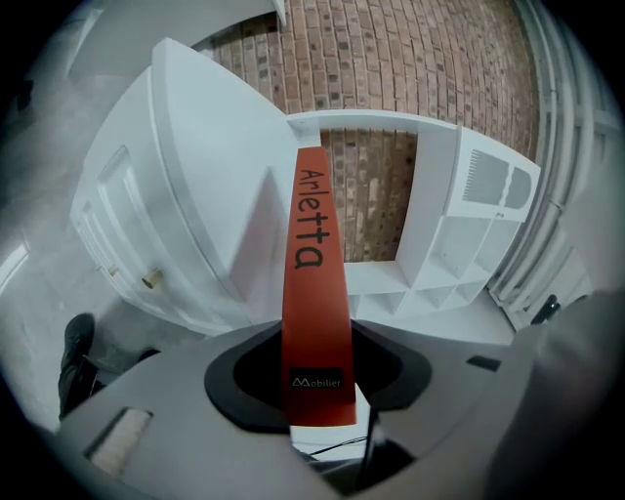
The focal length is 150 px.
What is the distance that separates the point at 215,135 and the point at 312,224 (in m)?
0.12

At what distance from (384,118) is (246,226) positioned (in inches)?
18.00

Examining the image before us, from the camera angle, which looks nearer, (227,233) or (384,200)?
(227,233)

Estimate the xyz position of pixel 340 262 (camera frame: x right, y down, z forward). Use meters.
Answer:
(0.019, 0.012, 0.105)

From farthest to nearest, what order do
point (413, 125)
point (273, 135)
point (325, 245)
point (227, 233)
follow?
point (413, 125) → point (273, 135) → point (227, 233) → point (325, 245)

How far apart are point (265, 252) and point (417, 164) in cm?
72.6

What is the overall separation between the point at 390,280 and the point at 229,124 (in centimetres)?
84.6

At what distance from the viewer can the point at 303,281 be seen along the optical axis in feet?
0.33

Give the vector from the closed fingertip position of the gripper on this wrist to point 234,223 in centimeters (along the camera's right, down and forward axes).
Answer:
(-9.2, -7.8, 3.5)

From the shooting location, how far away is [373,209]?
29.76 inches

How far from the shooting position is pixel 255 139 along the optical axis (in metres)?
0.17

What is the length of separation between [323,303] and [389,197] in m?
0.79

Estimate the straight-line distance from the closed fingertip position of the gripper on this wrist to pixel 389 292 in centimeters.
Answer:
69.7

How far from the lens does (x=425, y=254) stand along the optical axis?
1.789ft

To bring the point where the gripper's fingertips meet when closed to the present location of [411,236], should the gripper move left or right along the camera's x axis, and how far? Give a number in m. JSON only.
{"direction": "right", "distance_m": 0.473}

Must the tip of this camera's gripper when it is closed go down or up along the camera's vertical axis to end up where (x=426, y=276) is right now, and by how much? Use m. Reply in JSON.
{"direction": "down", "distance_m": 0.116}

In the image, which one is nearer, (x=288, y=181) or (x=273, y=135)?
(x=273, y=135)

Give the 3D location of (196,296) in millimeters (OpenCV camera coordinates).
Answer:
(-155, 66, 159)

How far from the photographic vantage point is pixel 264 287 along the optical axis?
0.696 feet

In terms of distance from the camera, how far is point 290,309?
9.3cm

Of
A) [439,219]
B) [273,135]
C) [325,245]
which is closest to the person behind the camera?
[325,245]

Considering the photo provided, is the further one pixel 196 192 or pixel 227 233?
pixel 227 233

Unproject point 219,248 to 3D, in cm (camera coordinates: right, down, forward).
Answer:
(-8.6, 0.2, 12.1)

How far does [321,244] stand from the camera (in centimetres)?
10.9

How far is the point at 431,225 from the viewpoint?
0.50 metres

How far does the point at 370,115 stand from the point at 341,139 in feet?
1.02

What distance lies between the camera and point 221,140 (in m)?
0.11
